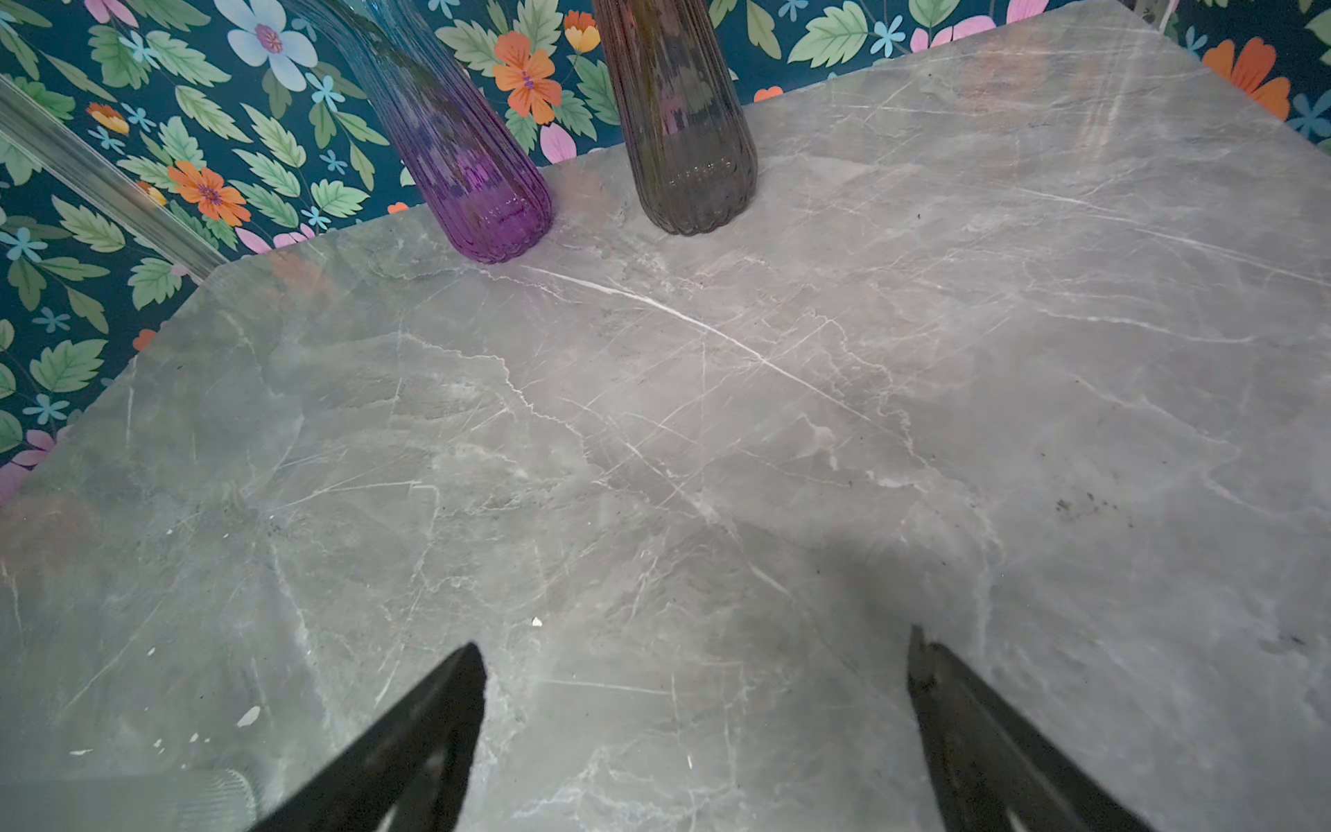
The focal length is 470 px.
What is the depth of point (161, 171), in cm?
61.6
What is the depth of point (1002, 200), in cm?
31.5
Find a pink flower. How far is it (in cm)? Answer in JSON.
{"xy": [963, 30], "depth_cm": 46.5}
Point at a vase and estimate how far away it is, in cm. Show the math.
Location: (681, 116)
Opposite edges: (621, 122), (736, 95)
Apparent size = sqrt((736 - 621)^2 + (122 - 95)^2) = 118 px
True size ≈ 8.5 cm
Depth = focal length * true size / apparent size = 470 * 8.5 / 118 = 33.9 cm
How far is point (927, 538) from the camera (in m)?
0.213
